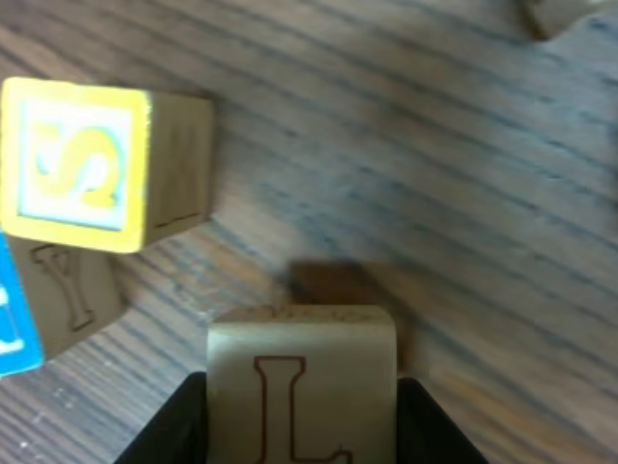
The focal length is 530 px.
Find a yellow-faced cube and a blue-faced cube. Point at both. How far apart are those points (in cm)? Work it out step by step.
Yellow-faced cube: pixel (104, 146), depth: about 9.7 cm
Blue-faced cube: pixel (5, 299), depth: about 10.5 cm
Difference in the image plane: about 3.7 cm
Depth difference = 10.5 - 9.7 = 0.8 cm
Total distance = sqrt(difference in the image plane^2 + depth difference^2) = sqrt(3.7^2 + 0.8^2) = 3.8 cm
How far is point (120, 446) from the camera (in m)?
0.14
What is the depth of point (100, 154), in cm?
9.7
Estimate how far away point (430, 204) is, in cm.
11.7
